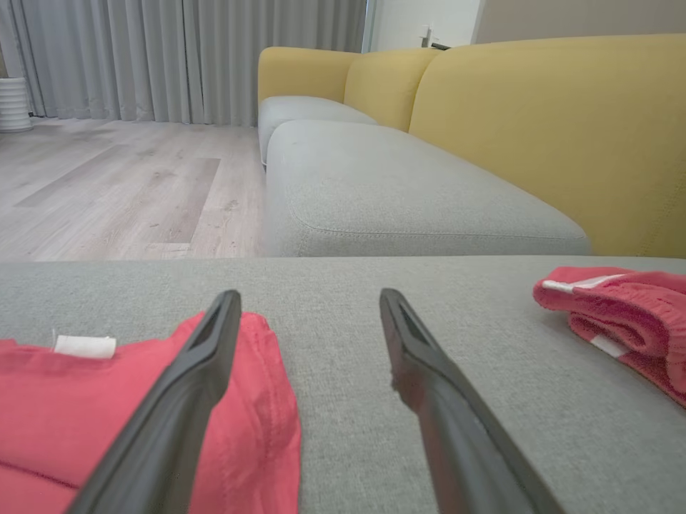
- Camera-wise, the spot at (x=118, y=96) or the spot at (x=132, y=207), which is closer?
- The spot at (x=132, y=207).
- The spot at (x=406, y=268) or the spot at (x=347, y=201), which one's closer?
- The spot at (x=406, y=268).
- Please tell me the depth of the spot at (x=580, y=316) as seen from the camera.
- Roughly 27.3 cm.
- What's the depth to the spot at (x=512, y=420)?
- Roughly 19.1 cm.
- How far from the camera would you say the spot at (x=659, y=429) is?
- Roughly 20.0 cm.
